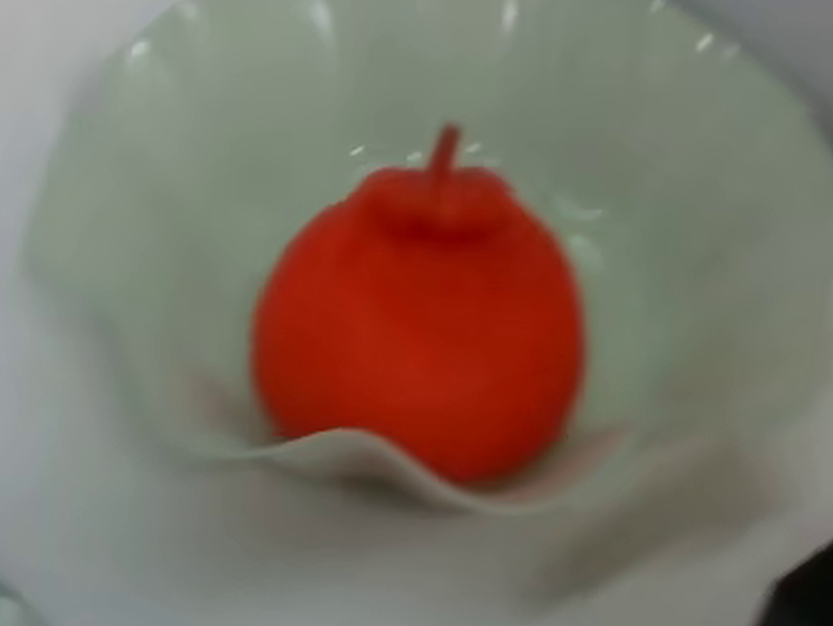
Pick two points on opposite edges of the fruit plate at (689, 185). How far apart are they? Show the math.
Physical size: about 21.1 cm
Edge pixels: (55, 151), (829, 298)
Apparent size = sqrt((829 - 55)^2 + (298 - 151)^2) = 788 px
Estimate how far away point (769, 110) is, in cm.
44.2
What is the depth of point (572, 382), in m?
0.39
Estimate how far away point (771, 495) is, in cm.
41.4
